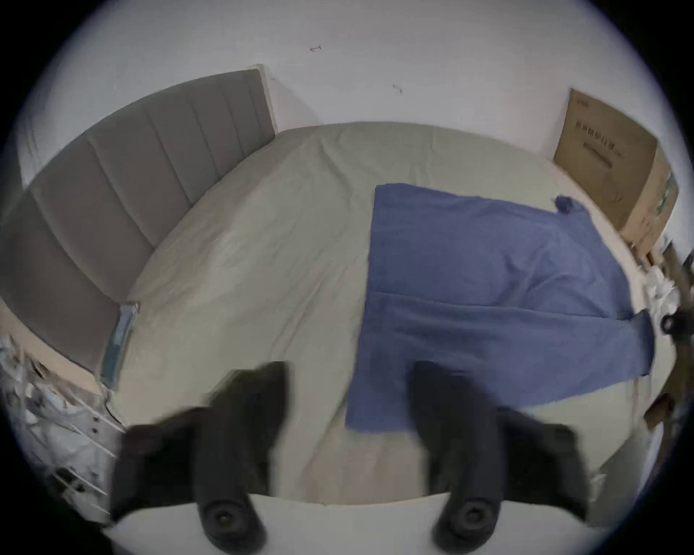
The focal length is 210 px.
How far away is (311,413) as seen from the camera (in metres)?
0.157

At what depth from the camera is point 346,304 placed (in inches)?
8.90

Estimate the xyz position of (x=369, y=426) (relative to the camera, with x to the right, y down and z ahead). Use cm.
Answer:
(1.9, 12.6, 14.5)

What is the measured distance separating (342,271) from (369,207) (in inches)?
5.54

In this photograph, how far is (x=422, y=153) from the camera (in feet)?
1.594

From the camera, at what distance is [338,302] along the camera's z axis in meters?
0.227

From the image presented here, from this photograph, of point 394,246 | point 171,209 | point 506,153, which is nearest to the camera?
point 394,246

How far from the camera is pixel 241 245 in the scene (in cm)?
30.0

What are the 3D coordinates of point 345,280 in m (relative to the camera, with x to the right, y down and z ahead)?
(-0.002, 0.003, 0.245)

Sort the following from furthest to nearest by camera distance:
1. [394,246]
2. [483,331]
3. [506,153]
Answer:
[506,153], [394,246], [483,331]

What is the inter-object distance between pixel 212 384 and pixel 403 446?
0.198m

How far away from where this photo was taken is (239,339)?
204 mm

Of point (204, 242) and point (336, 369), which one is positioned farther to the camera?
point (204, 242)

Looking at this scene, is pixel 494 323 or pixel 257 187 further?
pixel 257 187

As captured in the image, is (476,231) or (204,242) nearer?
(476,231)

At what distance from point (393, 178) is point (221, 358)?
429mm

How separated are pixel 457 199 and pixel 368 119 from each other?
2.362 ft

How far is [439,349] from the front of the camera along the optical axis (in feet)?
0.593

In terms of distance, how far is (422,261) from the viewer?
25.3 centimetres

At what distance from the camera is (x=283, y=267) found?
0.265 m

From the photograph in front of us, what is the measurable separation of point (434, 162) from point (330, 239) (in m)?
0.377

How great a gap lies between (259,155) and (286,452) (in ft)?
2.575

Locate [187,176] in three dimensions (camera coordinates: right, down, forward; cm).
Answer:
(-42.7, -27.2, 39.3)
